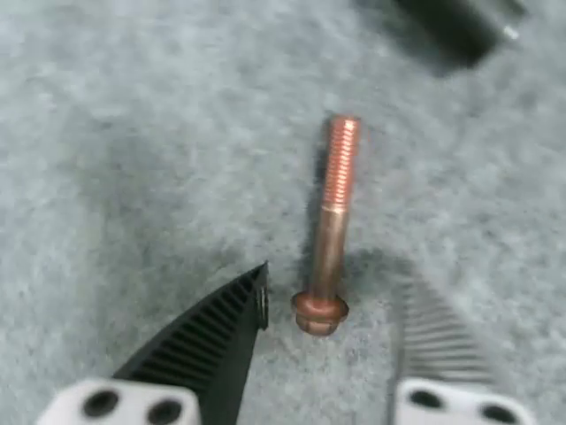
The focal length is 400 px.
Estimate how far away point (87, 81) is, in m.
0.155
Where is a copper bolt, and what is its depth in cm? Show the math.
Location: (329, 227)
Edges: (318, 335), (331, 119)
Span in the image = sqrt((331 - 318)^2 + (335 - 119)^2) = 216 px
Physical span: about 7.6 cm
Depth = focal length * physical span / span in the image = 400 * 7.6 / 216 = 14.1 cm
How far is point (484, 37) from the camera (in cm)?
9.6
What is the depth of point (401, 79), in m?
0.118
